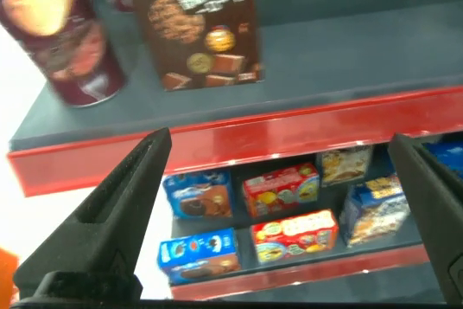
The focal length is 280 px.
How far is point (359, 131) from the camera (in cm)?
24.9
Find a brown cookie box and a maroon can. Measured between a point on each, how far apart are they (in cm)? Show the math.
Brown cookie box: pixel (200, 41), depth: about 21.7 cm
Maroon can: pixel (72, 49), depth: about 21.4 cm
Gap across the image: about 9.9 cm
Depth gap = 21.7 - 21.4 = 0.3 cm
Total distance = sqrt(gap across the image^2 + depth gap^2) = sqrt(9.9^2 + 0.3^2) = 9.9 cm
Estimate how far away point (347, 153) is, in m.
0.589
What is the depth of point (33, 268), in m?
0.065
